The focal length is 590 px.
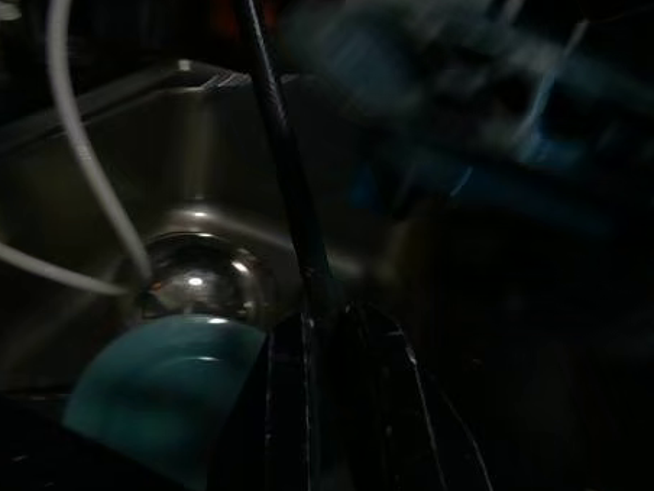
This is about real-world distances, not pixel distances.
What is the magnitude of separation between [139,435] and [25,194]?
0.221 metres

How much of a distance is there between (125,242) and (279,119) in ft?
0.971

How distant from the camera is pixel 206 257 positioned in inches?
22.94

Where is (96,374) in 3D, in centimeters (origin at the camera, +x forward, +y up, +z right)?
(44.9, -10.1, -18.2)

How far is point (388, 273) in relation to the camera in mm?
641

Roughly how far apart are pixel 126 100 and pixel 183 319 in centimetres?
24.0

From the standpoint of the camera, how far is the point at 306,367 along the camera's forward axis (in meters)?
0.086

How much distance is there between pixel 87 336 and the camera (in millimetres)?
526

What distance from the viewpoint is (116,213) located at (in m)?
0.362

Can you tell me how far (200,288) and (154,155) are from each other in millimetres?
164

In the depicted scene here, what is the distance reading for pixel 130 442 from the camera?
434 millimetres

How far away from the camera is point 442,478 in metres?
0.070

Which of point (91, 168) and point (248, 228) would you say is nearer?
point (91, 168)

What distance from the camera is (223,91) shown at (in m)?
0.641

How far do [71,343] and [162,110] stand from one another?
0.860 ft

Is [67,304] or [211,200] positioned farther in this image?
[211,200]

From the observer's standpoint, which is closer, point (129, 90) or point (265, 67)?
point (265, 67)

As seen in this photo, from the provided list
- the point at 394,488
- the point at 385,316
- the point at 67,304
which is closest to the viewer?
the point at 394,488

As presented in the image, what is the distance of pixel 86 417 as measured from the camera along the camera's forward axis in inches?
16.83

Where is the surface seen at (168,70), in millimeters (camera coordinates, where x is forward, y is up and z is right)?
(660, 204, -184)

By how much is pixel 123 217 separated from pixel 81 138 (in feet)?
0.186

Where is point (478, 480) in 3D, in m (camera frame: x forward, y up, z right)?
(0.070, -0.028, 0.018)

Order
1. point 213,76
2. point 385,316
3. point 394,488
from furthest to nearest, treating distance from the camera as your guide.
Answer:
point 213,76 → point 385,316 → point 394,488
